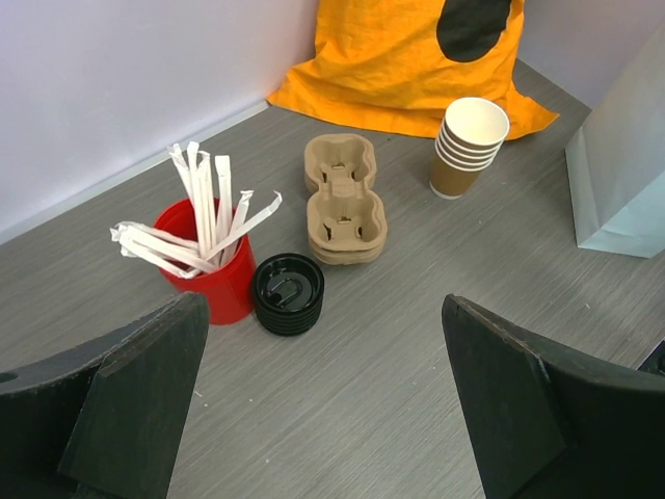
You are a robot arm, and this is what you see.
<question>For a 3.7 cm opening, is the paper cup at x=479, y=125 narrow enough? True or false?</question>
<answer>false</answer>
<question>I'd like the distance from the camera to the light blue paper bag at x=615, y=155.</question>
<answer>roughly 56.4 cm</answer>
